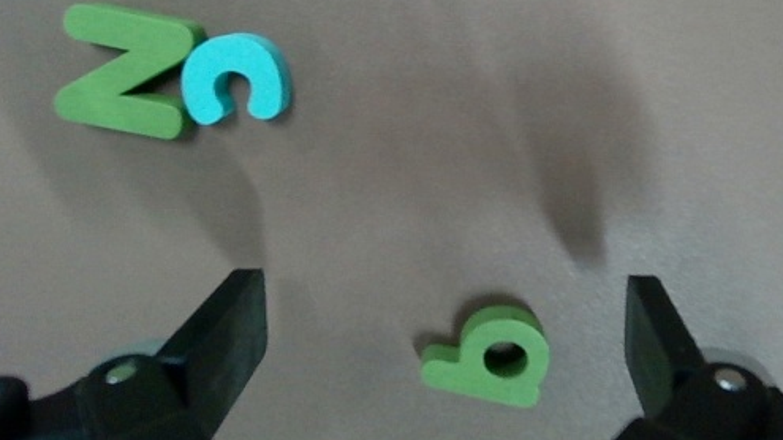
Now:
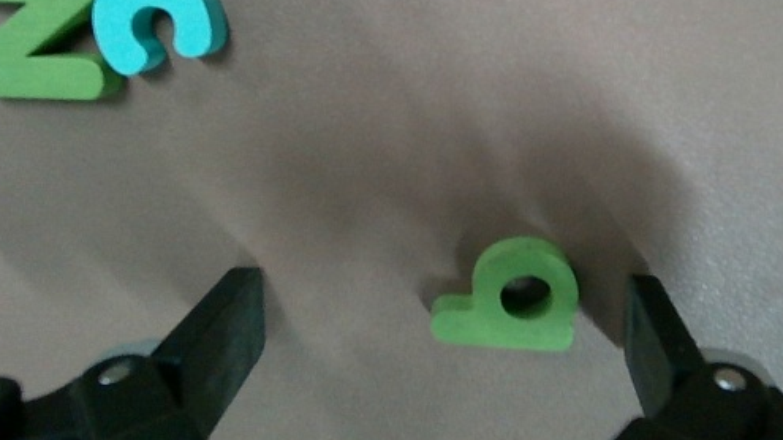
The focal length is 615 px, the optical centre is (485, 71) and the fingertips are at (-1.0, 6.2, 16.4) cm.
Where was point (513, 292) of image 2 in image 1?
[495, 353]
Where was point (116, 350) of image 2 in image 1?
[122, 349]
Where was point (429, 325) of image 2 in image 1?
[419, 370]
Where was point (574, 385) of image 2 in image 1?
[531, 435]
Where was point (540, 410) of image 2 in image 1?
out of view
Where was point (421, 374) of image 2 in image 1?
[404, 408]
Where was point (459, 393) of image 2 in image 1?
[434, 429]
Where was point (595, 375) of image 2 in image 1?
[549, 430]
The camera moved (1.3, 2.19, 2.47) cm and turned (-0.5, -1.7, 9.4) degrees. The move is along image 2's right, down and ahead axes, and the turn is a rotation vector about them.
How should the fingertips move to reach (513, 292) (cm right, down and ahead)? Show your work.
Match in image 1: (495, 353)
Lens distortion: small
Corrected for the turn = (495, 353) rotated by (0.5, 1.7, -9.4) degrees = (559, 340)
Disparity in y = 340 − 292 = 48 px
Pixels from centre = 340 − 71 = 269 px
Depth = (focal length × move down − pixels from centre × move ahead) ÷ disparity = (615 × 2.19 − 269 × 2.47) ÷ 48 = (1346.85 − 664.43) ÷ 48 = 682.42 ÷ 48 = 14.2 cm
Right of the camera = (x − centre x) × depth ÷ focal length = (513 − 485) × 14.2 ÷ 615 = 0.6 cm
Down from the camera = (y − centre y) × depth ÷ focal length = (292 − 71) × 14.2 ÷ 615 = 5.1 cm
Offset = (right, down, depth) − fingertips = (0.6, 5.1, 14.2) − (-1.0, 6.2, 16.4) = (1.6, -1.1, -2.2) cm
If I closed now, would that point be between the fingertips? maybe
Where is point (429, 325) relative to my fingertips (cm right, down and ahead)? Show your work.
Match in image 1: (419, 370)
Lens distortion: small
Corrected for the turn = (419, 370) rotated by (0.5, 1.7, -9.4) degrees = (486, 368)
Disparity in x = 486 − 429 = 57 px
Pixels from centre = 486 − 485 = 1 px
Depth = (focal length × move right − pixels from centre × move ahead) ÷ disparity = (615 × 1.3 − 1 × 2.47) ÷ 57 = (799.5 − 2.47) ÷ 57 = 797.03 ÷ 57 = 14.0 cm
Right of the camera = (x − centre x) × depth ÷ focal length = (429 − 485) × 14.0 ÷ 615 = -1.3 cm
Down from the camera = (y − centre y) × depth ÷ focal length = (325 − 71) × 14.0 ÷ 615 = 5.8 cm
Offset = (right, down, depth) − fingertips = (-1.3, 5.8, 14.0) − (-1.0, 6.2, 16.4) = (-0.3, -0.4, -2.4) cm
If I closed now, would that point be between the fingertips? yes
